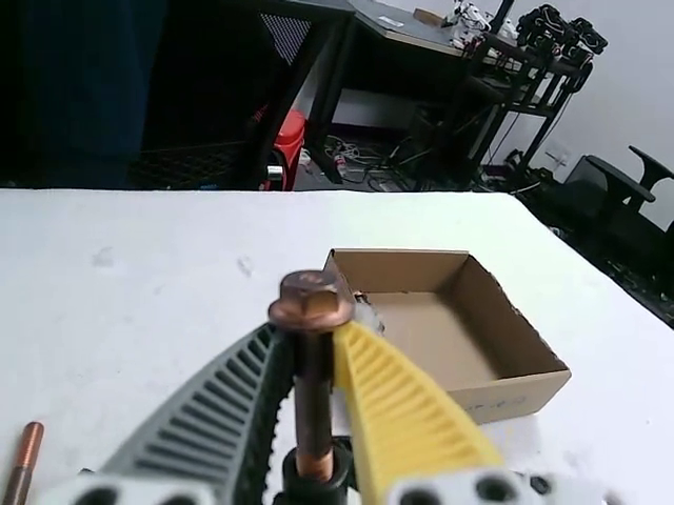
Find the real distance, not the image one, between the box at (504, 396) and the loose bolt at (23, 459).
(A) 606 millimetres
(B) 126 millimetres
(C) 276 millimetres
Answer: (C) 276 millimetres
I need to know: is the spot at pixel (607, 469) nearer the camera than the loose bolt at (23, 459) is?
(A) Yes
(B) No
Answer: (B) No
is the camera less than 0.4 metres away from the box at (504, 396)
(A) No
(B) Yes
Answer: (B) Yes
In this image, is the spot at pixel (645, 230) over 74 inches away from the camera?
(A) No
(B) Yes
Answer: (A) No
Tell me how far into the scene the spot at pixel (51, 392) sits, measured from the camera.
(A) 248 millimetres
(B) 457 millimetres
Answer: (A) 248 millimetres
